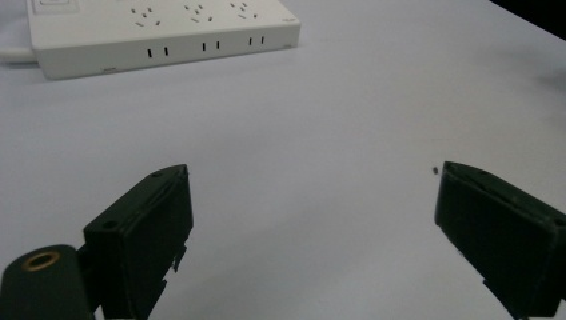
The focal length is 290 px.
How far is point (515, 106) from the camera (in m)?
0.302
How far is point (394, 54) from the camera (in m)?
0.328
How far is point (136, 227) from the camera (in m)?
0.064
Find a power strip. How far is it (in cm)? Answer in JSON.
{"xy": [96, 36], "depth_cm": 20.7}
